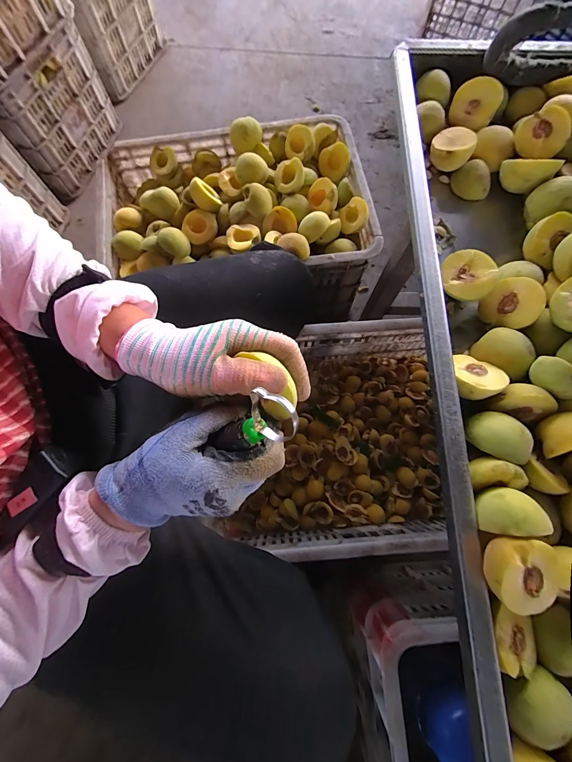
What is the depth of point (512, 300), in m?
0.36
